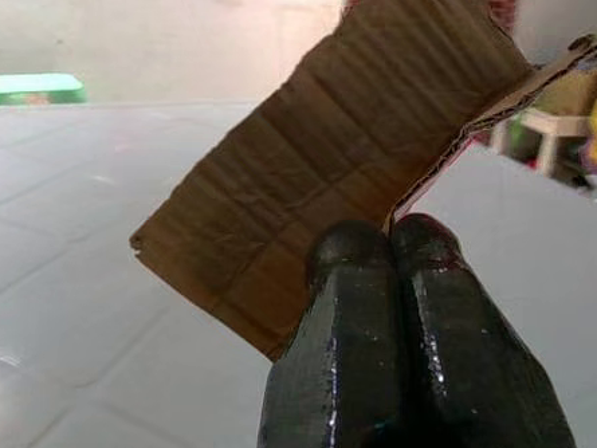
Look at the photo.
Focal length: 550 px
- Estimate how far from the lens the spot at (384, 175) is. Answer in inches. Just the number.
= 5.6
- At what distance from the camera does the spot at (43, 287) appear? Answer in inches. Just the number.
= 15.0
- What depth would a depth sensor at the camera report for the spot at (57, 399)? Answer in inches. Just the number.
= 11.2
